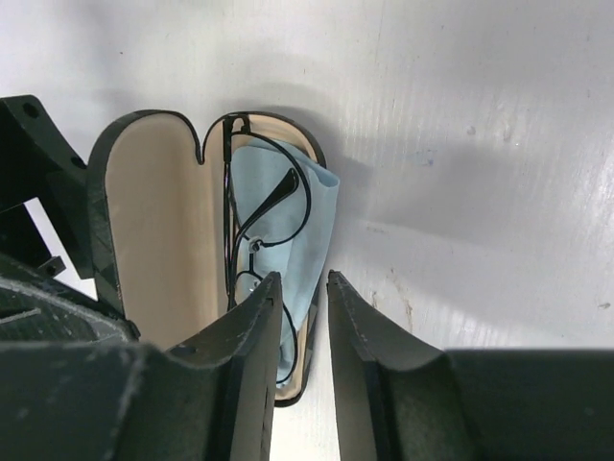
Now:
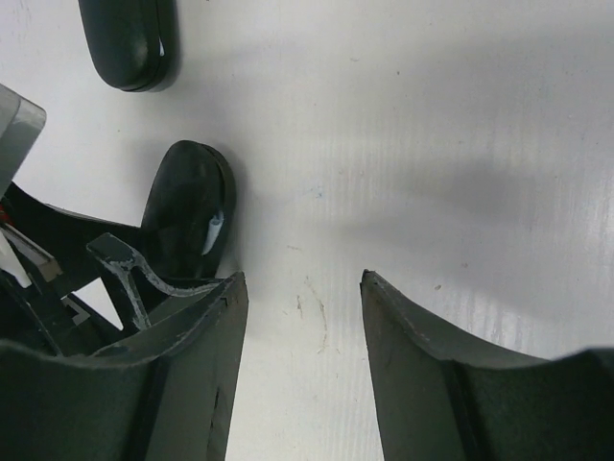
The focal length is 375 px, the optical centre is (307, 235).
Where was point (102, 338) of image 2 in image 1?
moved
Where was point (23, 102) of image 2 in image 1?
moved
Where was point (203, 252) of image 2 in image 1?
moved
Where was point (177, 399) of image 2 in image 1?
on the gripper
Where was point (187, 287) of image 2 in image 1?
moved
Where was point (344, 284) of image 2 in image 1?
[449, 285]
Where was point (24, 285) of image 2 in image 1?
moved
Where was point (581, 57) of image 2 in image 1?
out of view
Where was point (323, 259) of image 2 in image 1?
[421, 250]
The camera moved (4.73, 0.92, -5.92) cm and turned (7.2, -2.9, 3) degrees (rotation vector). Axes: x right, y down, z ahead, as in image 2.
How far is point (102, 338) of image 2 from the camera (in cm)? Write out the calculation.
In image 1: it moved, so can't triangulate
Depth by eye ≈ 17.7 cm
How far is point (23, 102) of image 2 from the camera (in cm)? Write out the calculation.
In image 1: it moved, so can't triangulate
Depth by eye ≈ 12.9 cm
